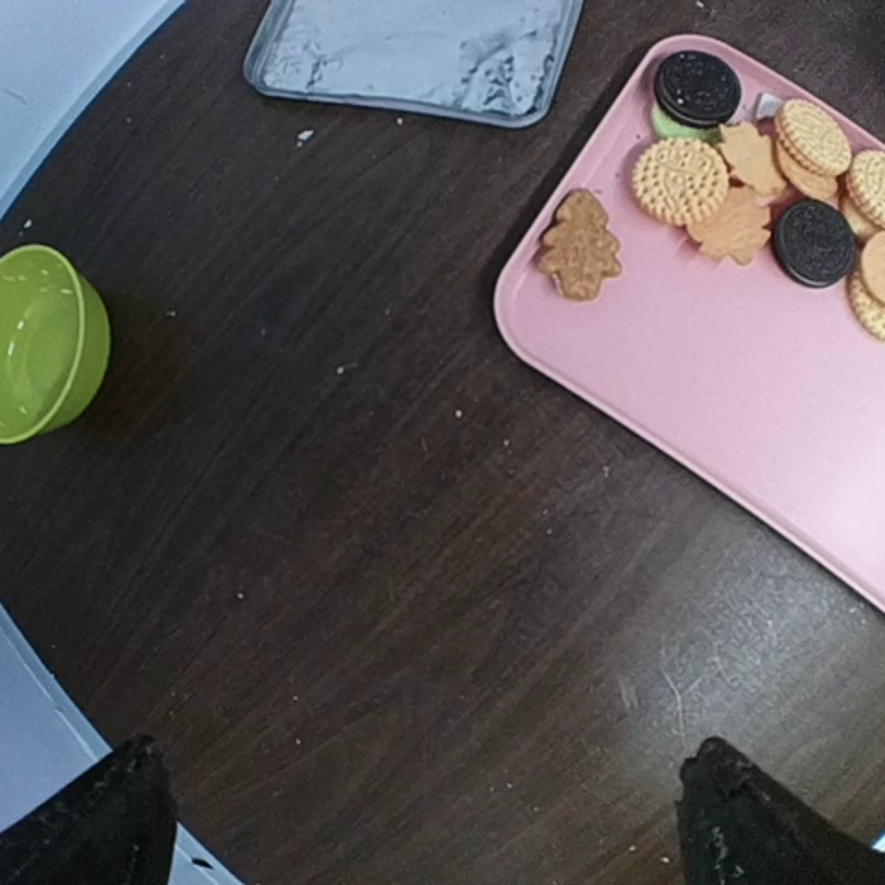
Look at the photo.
TCP lateral offset to the lime-green bowl @ (x=32, y=332) - 24.8 cm left
the pink tray @ (x=849, y=437) lateral displacement from the gripper axis - 21.1 cm right
the pink tray @ (x=849, y=437) forward distance from tips along the approach axis - 18.0 cm
